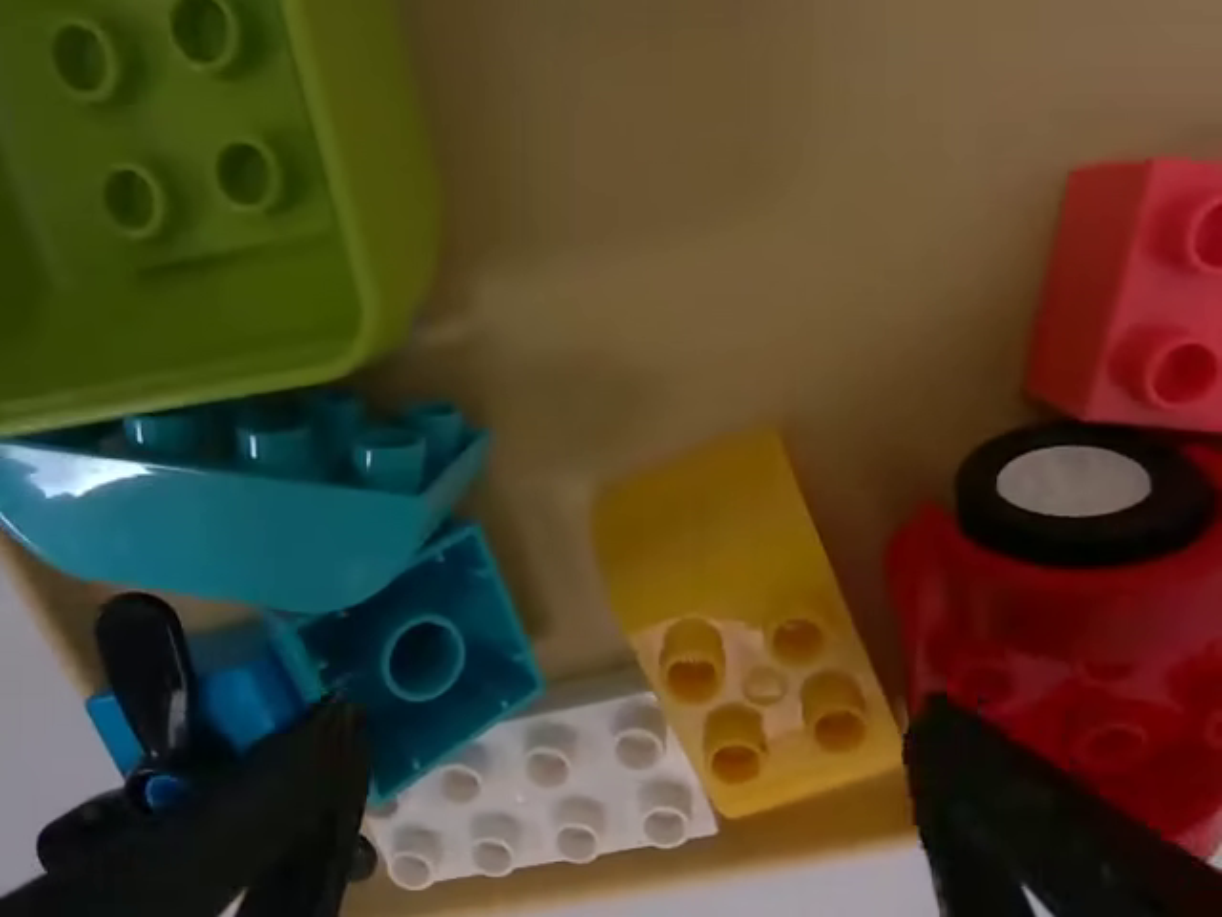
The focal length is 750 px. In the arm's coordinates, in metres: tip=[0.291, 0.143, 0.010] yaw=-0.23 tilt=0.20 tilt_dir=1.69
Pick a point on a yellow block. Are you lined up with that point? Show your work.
Yellow block: pixel (722, 591)
Where the gripper would land: (638, 670)
Gap right in the image: about 0.012 m
Gap up in the image: about 0.012 m
Image right, in the arm's axes = (cos(yaw), sin(yaw)) = (cos(-0.23), sin(-0.23)) = (0.974, -0.228)
Image up, in the arm's axes = (-sin(yaw), cos(yaw)) = (0.228, 0.974)
Move = gap right * image right + gap up * image up = 0.012 * (0.974, -0.228) + 0.012 * (0.228, 0.974) = (0.014, 0.009) m
Goal = tip + move = (0.291, 0.143) + (0.014, 0.009) = (0.305, 0.152) m
Length of the move = sqrt(0.014^2 + 0.009^2) = 0.017 m
Lined up (within 0.02 m)? 0.017 < 0.02, so yes
